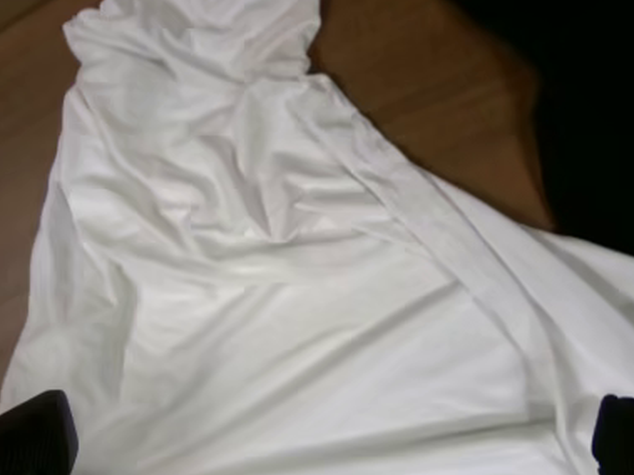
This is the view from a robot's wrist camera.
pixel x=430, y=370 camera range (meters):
0.403
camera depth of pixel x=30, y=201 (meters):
0.502
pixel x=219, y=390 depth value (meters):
0.451
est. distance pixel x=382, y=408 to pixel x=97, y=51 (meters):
0.367
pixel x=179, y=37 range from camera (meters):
0.444
